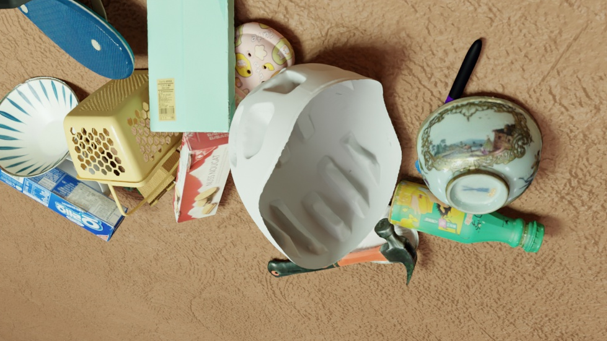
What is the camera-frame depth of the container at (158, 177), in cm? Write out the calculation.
Edge pixels: (179, 153), (142, 196)
Real span across the line of sight: about 9.9 cm
Apparent span = sqrt((179 - 142)^2 + (196 - 153)^2) = 57 px
Focal length: about 570 px
Depth = focal length * real span / apparent span = 570 * 9.9 / 57 = 99.0 cm
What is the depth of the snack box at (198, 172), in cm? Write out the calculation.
Edge pixels: (209, 132), (196, 218)
Real span across the line of sight: about 13.8 cm
Apparent span = sqrt((209 - 196)^2 + (218 - 132)^2) = 87 px
Depth = focal length * real span / apparent span = 570 * 13.8 / 87 = 90.4 cm
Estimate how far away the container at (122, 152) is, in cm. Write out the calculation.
Edge pixels: (93, 92), (154, 202)
Real span across the line of sight: about 18.9 cm
Apparent span = sqrt((154 - 93)^2 + (202 - 92)^2) = 126 px
Depth = focal length * real span / apparent span = 570 * 18.9 / 126 = 85.5 cm
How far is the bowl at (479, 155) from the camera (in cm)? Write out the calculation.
Edge pixels: (416, 147), (542, 147)
Real span across the line of sight: about 15.9 cm
Apparent span = 542 - 416 = 126 px
Depth = focal length * real span / apparent span = 570 * 15.9 / 126 = 71.9 cm
